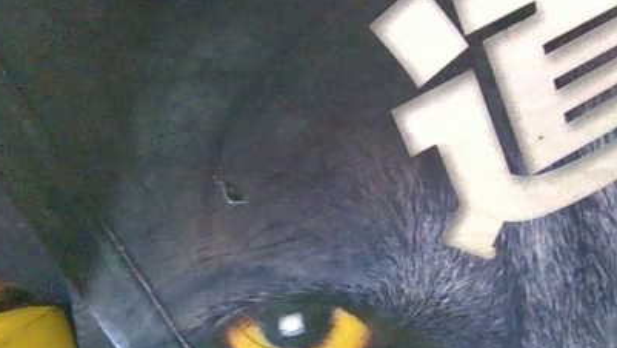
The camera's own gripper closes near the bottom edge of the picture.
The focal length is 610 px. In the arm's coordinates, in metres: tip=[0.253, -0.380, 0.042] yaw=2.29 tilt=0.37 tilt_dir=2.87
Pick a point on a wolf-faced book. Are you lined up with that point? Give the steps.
Wolf-faced book: pixel (343, 125)
Spot straight below the gripper: (358, 306)
Offset right in the image ~ -0.002 m
Offset up in the image ~ 0.032 m
Image right, in the arm's axes = (cos(yaw), sin(yaw)) = (cos(2.29), sin(2.29)) = (-0.659, 0.752)
Image up, in the arm's axes = (-sin(yaw), cos(yaw)) = (-0.752, -0.659)
Move = offset right * image right + offset up * image up = -0.002 * (-0.659, 0.752) + 0.032 * (-0.752, -0.659) = (-0.023, -0.023) m
New position = tip + move = (0.253, -0.380) + (-0.023, -0.023) = (0.230, -0.403) m
Distance to move = sqrt((-0.023)**2 + (-0.023)**2) = 0.033 m
Lined up (within 0.02 m)? 0.033 >= 0.02, so no
